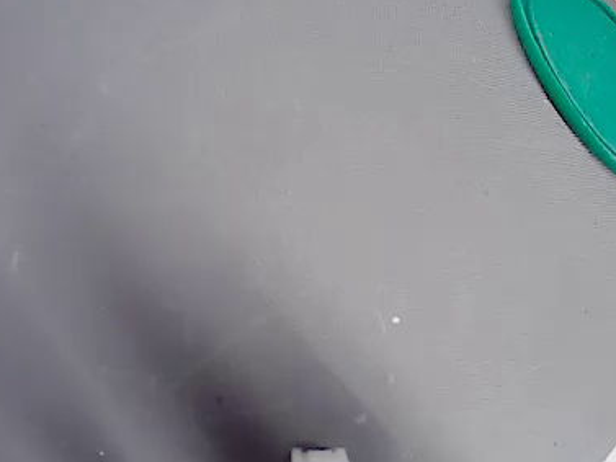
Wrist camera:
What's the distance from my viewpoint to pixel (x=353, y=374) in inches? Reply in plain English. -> Around 3.7 inches.
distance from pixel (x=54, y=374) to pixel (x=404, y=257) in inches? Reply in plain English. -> It's about 3.4 inches.
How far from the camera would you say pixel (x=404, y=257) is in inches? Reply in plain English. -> Roughly 3.8 inches from the viewpoint.
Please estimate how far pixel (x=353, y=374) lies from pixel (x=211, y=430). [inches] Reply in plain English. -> ~1.3 inches
